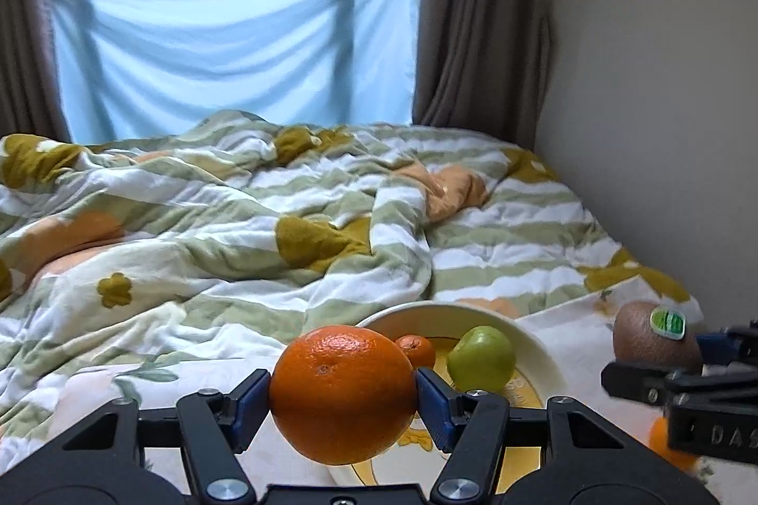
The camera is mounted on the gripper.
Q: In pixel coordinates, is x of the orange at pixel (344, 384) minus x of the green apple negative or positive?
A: Negative
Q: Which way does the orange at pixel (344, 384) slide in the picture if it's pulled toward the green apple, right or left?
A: Right
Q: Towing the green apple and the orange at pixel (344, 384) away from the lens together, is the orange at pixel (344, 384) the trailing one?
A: Yes
